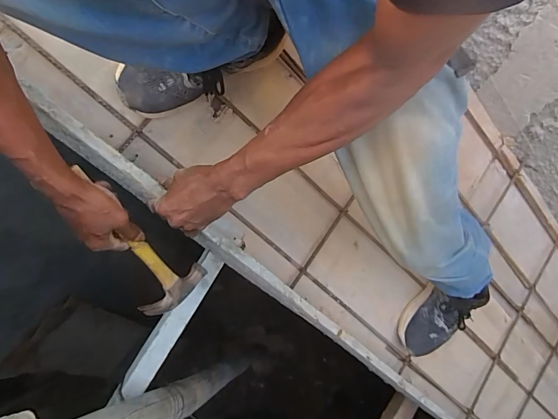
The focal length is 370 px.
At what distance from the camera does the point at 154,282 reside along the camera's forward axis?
1.926 m

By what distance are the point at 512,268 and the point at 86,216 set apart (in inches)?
44.86

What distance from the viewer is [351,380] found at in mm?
2618

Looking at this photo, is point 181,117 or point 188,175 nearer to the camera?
point 188,175

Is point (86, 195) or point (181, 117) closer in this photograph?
point (86, 195)

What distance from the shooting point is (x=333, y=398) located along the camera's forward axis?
2637 mm

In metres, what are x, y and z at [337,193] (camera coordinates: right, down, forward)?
(0.123, -0.033, 0.776)

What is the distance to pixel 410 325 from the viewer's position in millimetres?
873

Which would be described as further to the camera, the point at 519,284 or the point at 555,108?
the point at 519,284

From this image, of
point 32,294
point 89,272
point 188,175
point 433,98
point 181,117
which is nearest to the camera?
point 433,98

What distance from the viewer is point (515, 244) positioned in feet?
3.564

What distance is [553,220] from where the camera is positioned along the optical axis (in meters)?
1.131

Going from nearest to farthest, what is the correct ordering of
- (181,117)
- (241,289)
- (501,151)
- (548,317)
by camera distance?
(181,117), (501,151), (548,317), (241,289)

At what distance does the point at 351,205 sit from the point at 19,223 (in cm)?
132.4

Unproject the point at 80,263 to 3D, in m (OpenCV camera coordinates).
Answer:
(-0.990, 0.267, 1.832)

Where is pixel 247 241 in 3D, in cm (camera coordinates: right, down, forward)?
(-5.9, 6.2, 69.9)

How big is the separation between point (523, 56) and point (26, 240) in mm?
1735

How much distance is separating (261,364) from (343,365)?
60.6cm

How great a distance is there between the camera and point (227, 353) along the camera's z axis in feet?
7.951

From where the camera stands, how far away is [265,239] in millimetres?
713

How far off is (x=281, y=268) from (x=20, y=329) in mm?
1662

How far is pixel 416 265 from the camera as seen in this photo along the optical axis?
0.492 m

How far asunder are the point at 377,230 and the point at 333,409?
2531 millimetres
